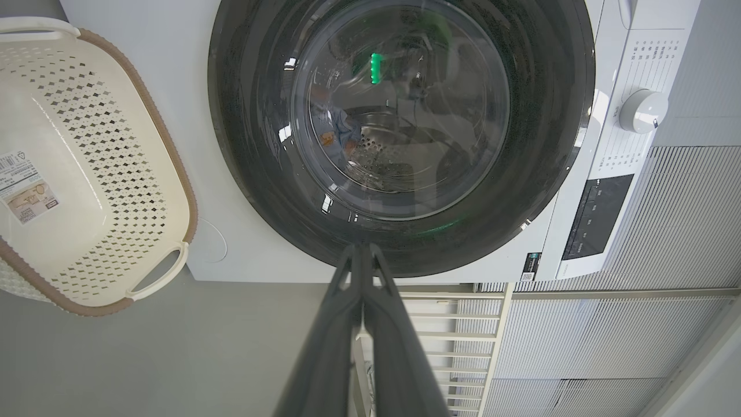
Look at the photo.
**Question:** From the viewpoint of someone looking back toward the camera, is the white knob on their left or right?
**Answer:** Left

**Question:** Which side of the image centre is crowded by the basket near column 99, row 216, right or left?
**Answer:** Left

